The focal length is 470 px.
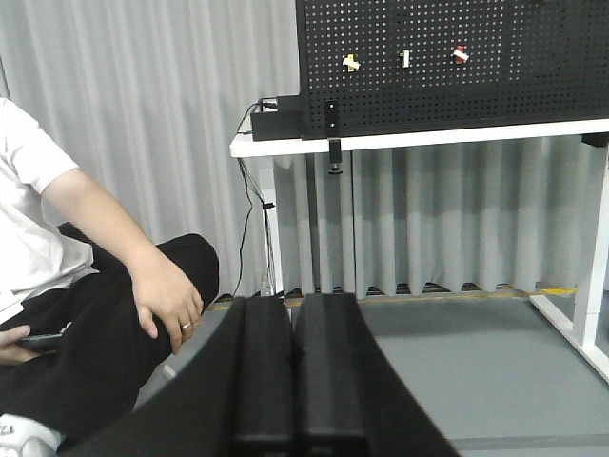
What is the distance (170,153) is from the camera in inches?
75.10

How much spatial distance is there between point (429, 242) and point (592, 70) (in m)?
1.02

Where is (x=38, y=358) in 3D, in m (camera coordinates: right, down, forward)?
(-0.393, 0.232, 0.732)

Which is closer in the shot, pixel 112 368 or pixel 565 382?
pixel 112 368

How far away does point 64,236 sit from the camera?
3.165 feet

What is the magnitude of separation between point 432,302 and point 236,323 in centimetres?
204.3

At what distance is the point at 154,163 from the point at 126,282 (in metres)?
1.13

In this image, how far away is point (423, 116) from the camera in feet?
3.71

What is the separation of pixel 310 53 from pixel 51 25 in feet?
3.94

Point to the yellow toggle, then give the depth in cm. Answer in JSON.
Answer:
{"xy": [351, 64], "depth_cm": 108.2}

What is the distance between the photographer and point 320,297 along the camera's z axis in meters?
0.11

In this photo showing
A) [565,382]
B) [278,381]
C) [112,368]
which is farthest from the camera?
[565,382]

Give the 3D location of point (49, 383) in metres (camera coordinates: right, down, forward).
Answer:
(-0.348, 0.250, 0.679)

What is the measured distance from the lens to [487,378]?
5.034 ft

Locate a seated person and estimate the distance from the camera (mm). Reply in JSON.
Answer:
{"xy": [87, 287], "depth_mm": 877}

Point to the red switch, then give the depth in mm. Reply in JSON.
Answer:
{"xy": [461, 53], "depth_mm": 1072}

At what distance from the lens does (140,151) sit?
6.076 ft

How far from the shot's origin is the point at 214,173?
75.40 inches

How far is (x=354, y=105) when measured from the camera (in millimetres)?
1121

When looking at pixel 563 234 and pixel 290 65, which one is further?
pixel 563 234
